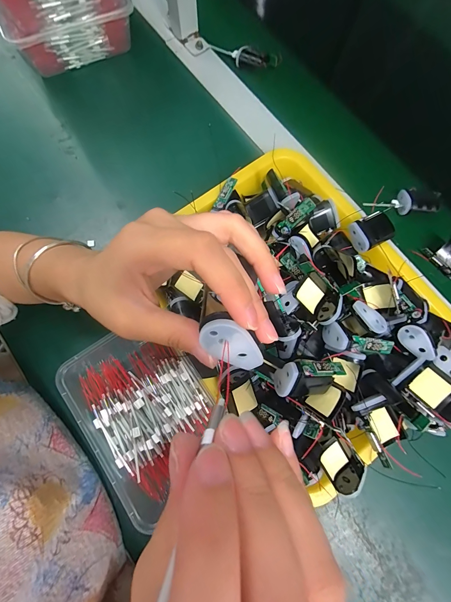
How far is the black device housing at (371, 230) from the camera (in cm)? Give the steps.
Opposite edges: (350, 241), (390, 220)
Physical size ≈ 5.2 cm
Size in the image = √((390 − 350)² + (241 − 220)²) = 45 px
Focal length ≈ 280 px
Depth = focal length × physical size ÷ size in the image = 280 × 5.2 ÷ 45 = 32.4 cm
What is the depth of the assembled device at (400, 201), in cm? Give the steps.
Opposite edges: (362, 205), (441, 197)
Physical size ≈ 10.4 cm
Size in the image = √((441 − 362)² + (205 − 197)²) = 79 px
Depth = focal length × physical size ÷ size in the image = 280 × 10.4 ÷ 79 = 36.9 cm
